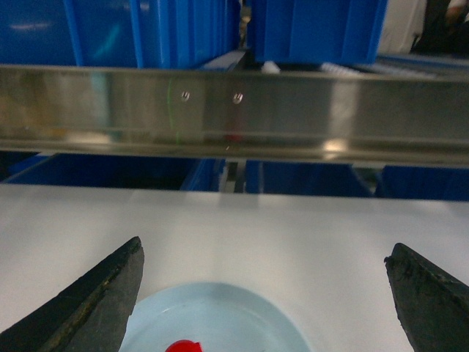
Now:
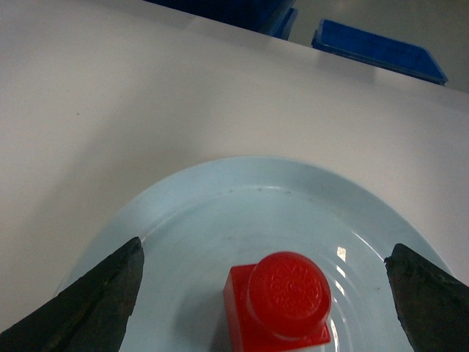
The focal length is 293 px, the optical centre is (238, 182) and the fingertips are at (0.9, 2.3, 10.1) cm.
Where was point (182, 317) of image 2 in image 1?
out of view
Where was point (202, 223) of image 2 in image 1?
[149, 338]
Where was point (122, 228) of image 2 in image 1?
out of view
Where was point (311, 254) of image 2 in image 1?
[219, 340]
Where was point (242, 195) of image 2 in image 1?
[174, 312]
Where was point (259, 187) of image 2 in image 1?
[184, 304]
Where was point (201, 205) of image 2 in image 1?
[148, 326]
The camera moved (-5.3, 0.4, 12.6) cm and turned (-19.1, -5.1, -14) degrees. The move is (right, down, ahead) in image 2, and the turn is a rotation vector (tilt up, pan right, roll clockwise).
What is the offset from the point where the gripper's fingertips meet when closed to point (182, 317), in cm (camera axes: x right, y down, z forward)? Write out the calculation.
In image 1: out of view, so can't triangulate
Depth by eye ≈ 13.4 cm
Right of the camera = (x - centre x) * depth / focal length = (182 - 238) * 13.4 / 293 = -2.6 cm
Down from the camera = (y - centre y) * depth / focal length = (317 - 182) * 13.4 / 293 = 6.2 cm
From the fingertips = (right, down, depth) - fingertips = (-2.6, 6.2, 13.4) - (0.9, 2.3, 10.1) = (-3.5, 3.9, 3.3) cm
If I closed now, would that point be between the fingertips? no
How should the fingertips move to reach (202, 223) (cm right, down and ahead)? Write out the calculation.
In image 1: (149, 338)
Lens distortion: small
With the camera's turn undone = (149, 338) rotated by (19.1, 5.1, 14) degrees = (164, 207)
Shift in x = 164 - 202 = -38 px
Pixels from centre = 164 - 238 = -74 px
Depth = (focal length * move right - pixels from centre * move ahead) / shift = (293 * (-5.3) - (-74) * 12.6) / (-38) = (-1552.9 - (-932.4)) / (-38) = -620.5 / (-38) = 16.3 cm
Right of the camera = (x - centre x) * depth / focal length = (202 - 238) * 16.3 / 293 = -2.0 cm
Down from the camera = (y - centre y) * depth / focal length = (223 - 182) * 16.3 / 293 = 2.3 cm
From the fingertips = (right, down, depth) - fingertips = (-2.0, 2.3, 16.3) - (0.9, 2.3, 10.1) = (-2.9, 0.0, 6.2) cm
If I closed now, would that point be between the fingertips? no
